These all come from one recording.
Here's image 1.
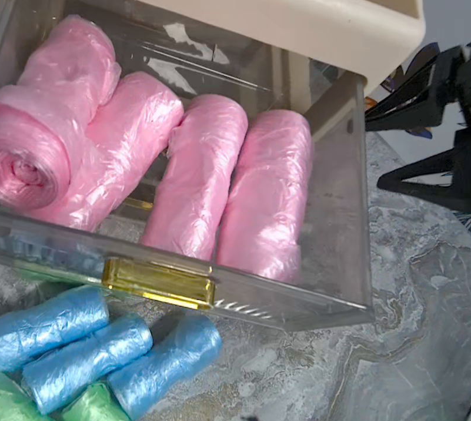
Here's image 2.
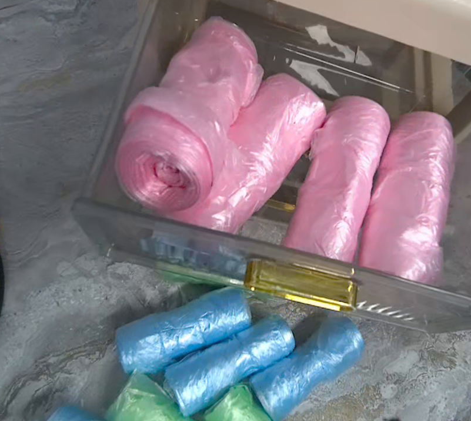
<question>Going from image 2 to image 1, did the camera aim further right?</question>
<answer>yes</answer>
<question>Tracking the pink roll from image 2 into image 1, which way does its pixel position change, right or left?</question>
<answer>left</answer>
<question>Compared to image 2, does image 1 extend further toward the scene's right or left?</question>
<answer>right</answer>
